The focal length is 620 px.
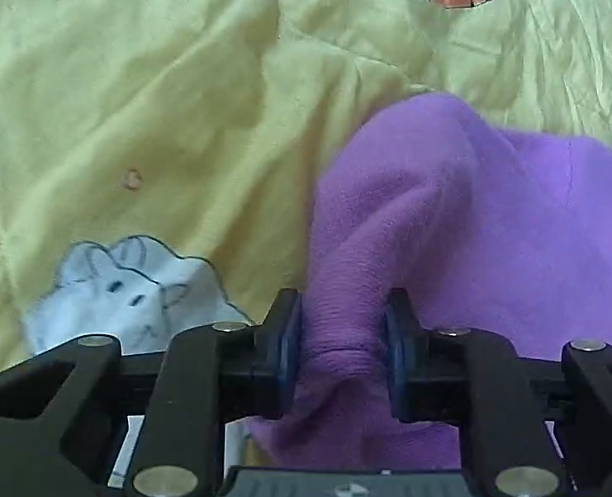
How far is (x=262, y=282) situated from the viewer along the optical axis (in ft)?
0.584

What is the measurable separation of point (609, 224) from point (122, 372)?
283 mm

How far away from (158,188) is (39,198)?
0.113 feet

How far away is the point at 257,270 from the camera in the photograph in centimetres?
17.8

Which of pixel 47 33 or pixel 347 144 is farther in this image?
pixel 347 144

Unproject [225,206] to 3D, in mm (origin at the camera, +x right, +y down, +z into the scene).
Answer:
(-23, -12, 177)

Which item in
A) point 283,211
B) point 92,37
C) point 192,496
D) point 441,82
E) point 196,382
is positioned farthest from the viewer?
point 441,82

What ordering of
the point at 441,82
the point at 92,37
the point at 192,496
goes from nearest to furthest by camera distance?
1. the point at 192,496
2. the point at 92,37
3. the point at 441,82

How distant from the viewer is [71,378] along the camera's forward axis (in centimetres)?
8.5

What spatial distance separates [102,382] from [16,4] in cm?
11.7

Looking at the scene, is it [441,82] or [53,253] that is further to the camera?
[441,82]

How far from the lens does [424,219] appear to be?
0.572 ft

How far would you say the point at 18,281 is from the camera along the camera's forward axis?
137 mm

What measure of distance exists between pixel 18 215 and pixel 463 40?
218 mm

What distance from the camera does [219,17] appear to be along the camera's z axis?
0.618 ft

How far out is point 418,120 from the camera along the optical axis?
0.192 m

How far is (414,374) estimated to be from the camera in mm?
100

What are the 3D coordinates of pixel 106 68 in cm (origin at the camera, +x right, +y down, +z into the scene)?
(-5.7, -4.9, 16.2)

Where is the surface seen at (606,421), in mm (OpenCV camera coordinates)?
(40, 25, 74)

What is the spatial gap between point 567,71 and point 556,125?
0.056 m

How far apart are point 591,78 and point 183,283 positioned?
320 mm

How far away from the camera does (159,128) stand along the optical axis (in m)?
0.169

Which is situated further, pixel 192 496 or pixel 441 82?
pixel 441 82
